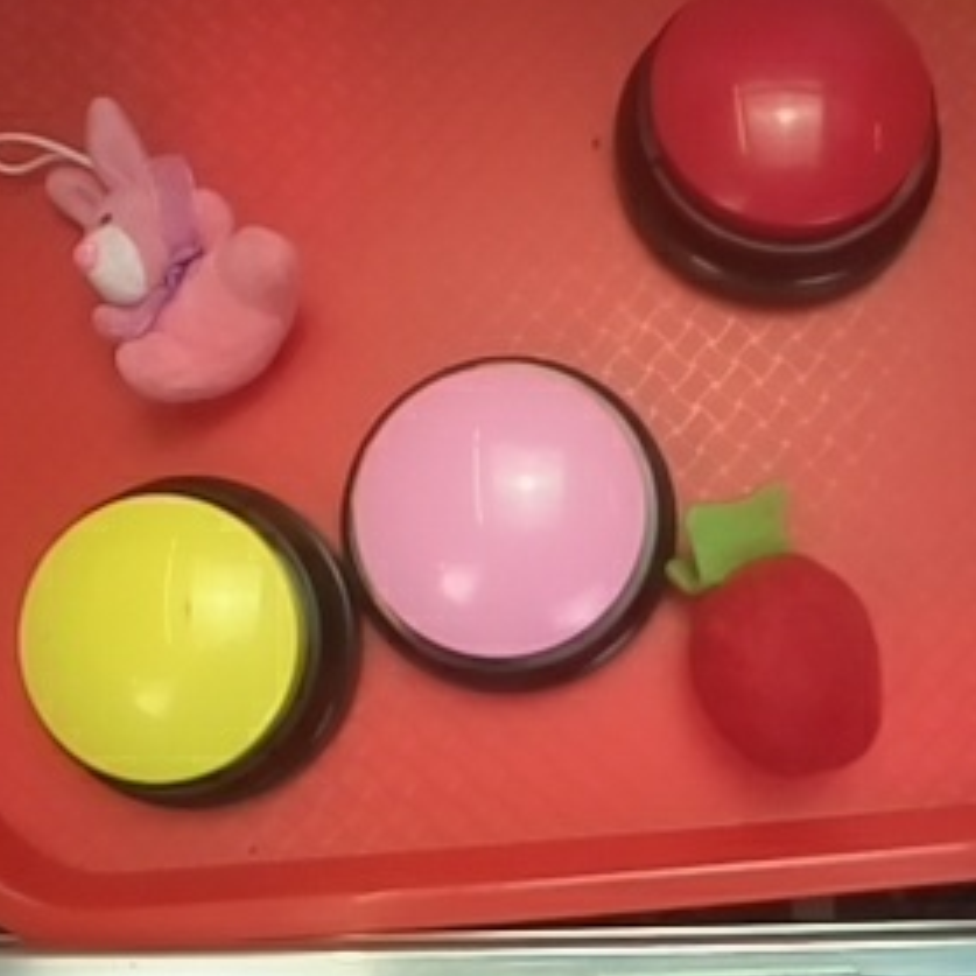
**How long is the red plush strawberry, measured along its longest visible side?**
70 mm.

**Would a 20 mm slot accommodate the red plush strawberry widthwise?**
No.

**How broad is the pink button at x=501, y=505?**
81 mm.

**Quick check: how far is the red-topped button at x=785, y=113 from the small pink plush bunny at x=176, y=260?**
158 mm.

